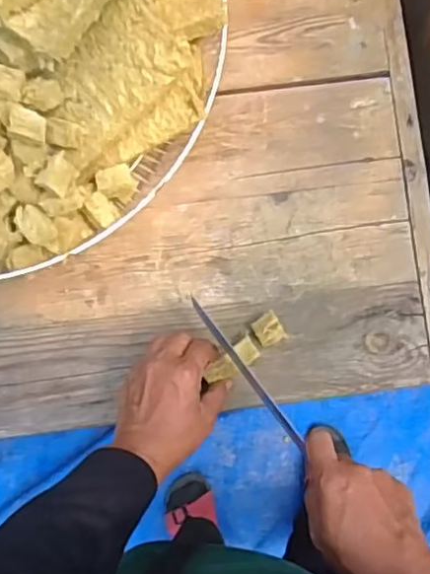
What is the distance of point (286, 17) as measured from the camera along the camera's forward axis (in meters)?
0.593

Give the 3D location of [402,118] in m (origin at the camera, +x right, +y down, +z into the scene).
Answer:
(0.175, -0.154, 0.574)

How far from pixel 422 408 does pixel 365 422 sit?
139 mm

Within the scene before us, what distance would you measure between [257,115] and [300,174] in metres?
0.067

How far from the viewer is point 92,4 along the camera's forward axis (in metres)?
0.455

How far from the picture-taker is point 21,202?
19.34 inches

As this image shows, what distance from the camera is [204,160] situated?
57.5 cm

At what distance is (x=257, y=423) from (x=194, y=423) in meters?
0.788

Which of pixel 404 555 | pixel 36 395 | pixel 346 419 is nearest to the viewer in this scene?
pixel 404 555

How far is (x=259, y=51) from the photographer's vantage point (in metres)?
0.590

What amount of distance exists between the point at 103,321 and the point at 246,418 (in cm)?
73.2

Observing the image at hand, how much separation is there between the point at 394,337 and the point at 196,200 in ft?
0.712

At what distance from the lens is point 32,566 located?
0.328 metres

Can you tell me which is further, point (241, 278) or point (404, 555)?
point (241, 278)

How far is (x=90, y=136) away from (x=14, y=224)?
92 mm

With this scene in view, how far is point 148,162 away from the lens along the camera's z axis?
569 mm

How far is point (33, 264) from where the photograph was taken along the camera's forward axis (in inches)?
20.13

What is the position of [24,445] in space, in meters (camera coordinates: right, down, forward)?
(-0.388, 0.324, 1.232)

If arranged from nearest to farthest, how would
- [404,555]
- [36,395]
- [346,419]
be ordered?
1. [404,555]
2. [36,395]
3. [346,419]

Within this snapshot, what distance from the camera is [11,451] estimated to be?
122.7cm

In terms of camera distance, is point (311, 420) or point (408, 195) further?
point (311, 420)

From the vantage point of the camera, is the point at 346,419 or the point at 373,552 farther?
the point at 346,419

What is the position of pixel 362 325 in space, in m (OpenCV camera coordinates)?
(0.132, 0.035, 0.536)
